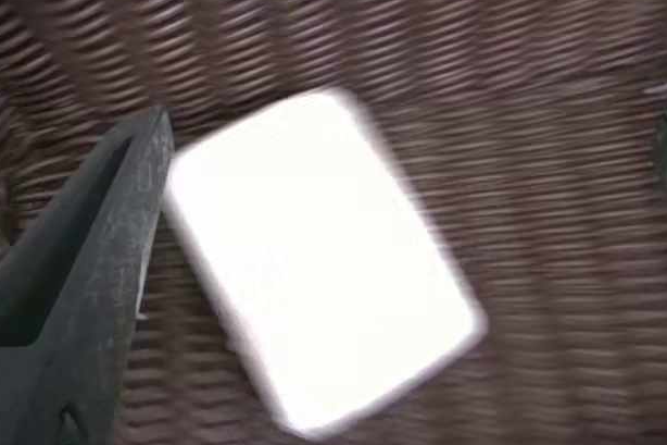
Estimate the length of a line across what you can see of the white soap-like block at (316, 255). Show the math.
Actual span: about 9.1 cm
Endpoints: (239, 118), (397, 399)
Apparent span = sqrt((397 - 239)^2 + (399 - 118)^2) = 322 px
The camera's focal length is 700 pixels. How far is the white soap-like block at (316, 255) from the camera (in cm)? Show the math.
Depth = focal length * actual span / apparent span = 700 * 9.1 / 322 = 19.8 cm
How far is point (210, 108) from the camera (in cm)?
22.2
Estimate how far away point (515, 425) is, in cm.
22.1
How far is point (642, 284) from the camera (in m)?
0.23
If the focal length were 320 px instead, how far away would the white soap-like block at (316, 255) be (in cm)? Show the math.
Depth = focal length * actual span / apparent span = 320 * 9.1 / 322 = 9.0 cm
